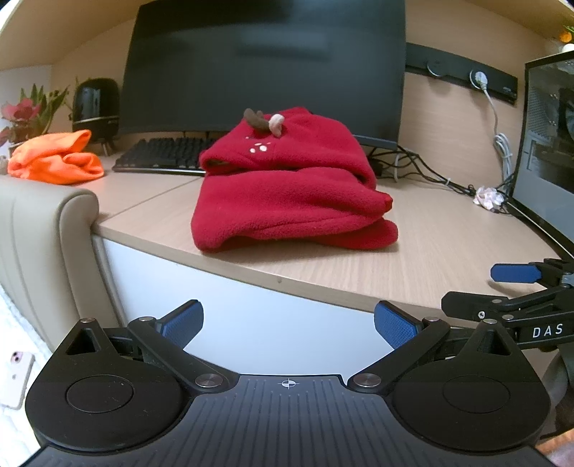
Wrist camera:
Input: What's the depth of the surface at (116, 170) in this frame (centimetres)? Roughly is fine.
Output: 53 centimetres
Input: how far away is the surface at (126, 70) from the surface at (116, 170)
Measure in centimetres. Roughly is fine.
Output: 31 centimetres
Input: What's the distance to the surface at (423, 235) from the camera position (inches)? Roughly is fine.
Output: 13 inches
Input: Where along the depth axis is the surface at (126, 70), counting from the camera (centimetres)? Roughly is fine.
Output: 54 centimetres
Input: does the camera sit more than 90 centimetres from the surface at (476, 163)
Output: nope
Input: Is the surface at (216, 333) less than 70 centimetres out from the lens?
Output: yep
